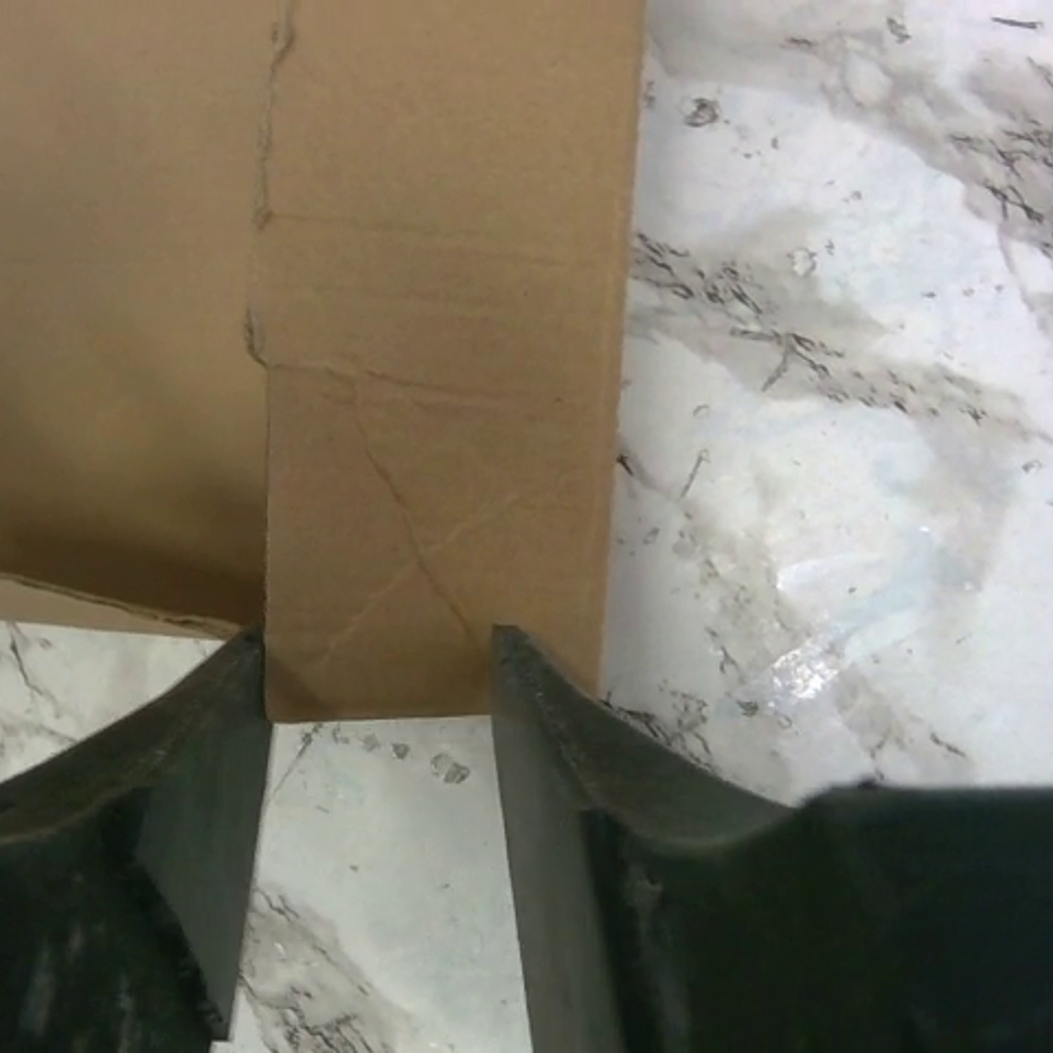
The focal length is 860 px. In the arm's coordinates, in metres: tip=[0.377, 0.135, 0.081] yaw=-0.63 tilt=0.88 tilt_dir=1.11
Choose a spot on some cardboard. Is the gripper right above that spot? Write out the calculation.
Cardboard: at (47, 229)
Spot straight below the gripper: (383, 645)
Error right in the picture ≈ -0.108 m
Error up in the picture ≈ 0.104 m
Picture right, in the arm's axes = (cos(yaw), sin(yaw)) = (cos(-0.63), sin(-0.63)) = (0.808, -0.589)
Picture up, in the arm's axes = (-sin(yaw), cos(yaw)) = (0.589, 0.808)
Move = error right * picture right + error up * picture up = -0.108 * (0.808, -0.589) + 0.104 * (0.589, 0.808) = (-0.026, 0.148) m
New position = tip + move = (0.377, 0.135) + (-0.026, 0.148) = (0.351, 0.283) m
Distance to move = sqrt((-0.026)^2 + 0.148^2) = 0.150 m
Lined up (within 0.02 m)? 0.150 >= 0.02, so no
